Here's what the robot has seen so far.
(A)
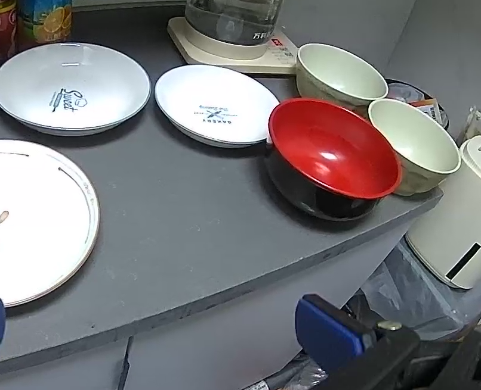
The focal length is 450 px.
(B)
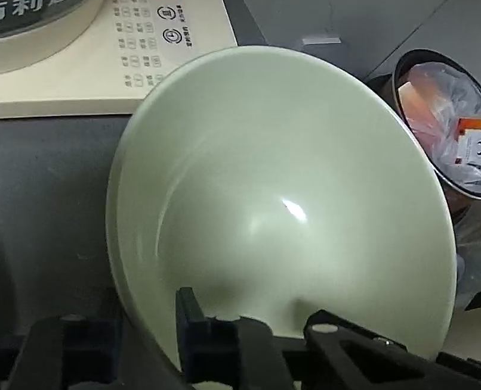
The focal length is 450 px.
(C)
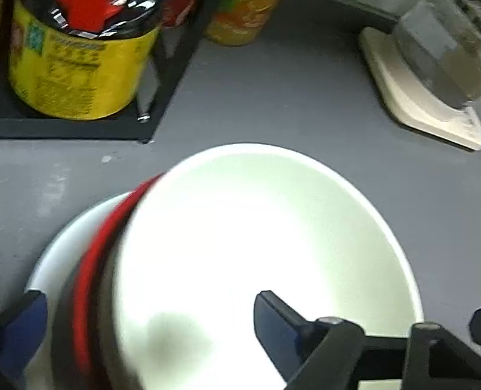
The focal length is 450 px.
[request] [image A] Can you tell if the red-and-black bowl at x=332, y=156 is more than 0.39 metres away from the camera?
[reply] yep
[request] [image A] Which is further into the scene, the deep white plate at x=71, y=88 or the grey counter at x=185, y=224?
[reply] the deep white plate
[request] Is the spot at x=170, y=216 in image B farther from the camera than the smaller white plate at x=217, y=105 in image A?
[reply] nope
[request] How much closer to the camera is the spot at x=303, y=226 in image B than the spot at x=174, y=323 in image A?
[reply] 0.213 metres
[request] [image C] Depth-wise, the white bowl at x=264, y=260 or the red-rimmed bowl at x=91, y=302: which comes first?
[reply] the red-rimmed bowl
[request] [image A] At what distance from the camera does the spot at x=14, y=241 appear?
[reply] 0.376 metres
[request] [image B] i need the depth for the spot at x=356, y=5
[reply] 0.617 metres
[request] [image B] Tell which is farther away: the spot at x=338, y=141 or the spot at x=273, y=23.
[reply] the spot at x=273, y=23
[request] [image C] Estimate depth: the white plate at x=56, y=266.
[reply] 0.233 metres
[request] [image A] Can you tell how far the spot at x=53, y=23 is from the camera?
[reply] 0.548 metres
